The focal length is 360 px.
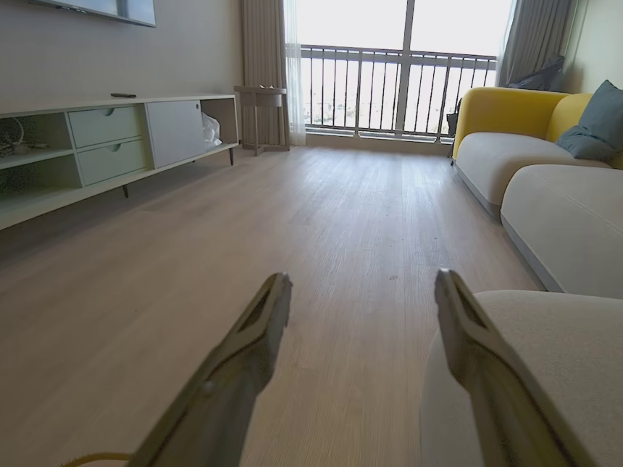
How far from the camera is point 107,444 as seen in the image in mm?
678

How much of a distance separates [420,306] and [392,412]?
1.274 ft

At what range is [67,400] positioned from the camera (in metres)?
0.785

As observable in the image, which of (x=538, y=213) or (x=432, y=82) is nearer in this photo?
(x=538, y=213)

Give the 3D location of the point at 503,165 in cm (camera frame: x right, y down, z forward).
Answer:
(86.7, -30.8, 152.2)

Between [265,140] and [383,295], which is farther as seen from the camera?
[265,140]

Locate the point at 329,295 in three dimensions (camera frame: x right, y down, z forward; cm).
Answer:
(5.7, 19.1, 110.9)

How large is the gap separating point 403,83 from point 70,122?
2.765 m

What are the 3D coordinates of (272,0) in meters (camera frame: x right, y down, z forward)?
(-0.336, -2.007, 3.078)

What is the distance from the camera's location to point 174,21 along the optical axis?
2.404 metres

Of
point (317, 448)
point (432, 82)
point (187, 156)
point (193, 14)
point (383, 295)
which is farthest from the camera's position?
point (432, 82)

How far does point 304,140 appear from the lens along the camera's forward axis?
3504mm

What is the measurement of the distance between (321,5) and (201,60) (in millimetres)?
1317

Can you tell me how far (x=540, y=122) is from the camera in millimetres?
2161

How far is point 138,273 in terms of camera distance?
4.125ft

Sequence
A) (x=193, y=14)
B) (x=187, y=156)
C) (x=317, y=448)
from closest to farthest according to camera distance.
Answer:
1. (x=317, y=448)
2. (x=187, y=156)
3. (x=193, y=14)

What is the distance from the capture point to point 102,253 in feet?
4.567

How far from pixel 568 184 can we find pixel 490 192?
0.567 meters

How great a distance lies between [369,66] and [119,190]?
241.9 cm

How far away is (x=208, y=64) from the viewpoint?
2809 millimetres

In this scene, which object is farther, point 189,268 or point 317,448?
point 189,268

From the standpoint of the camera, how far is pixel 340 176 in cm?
242.5

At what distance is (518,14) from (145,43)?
2789mm
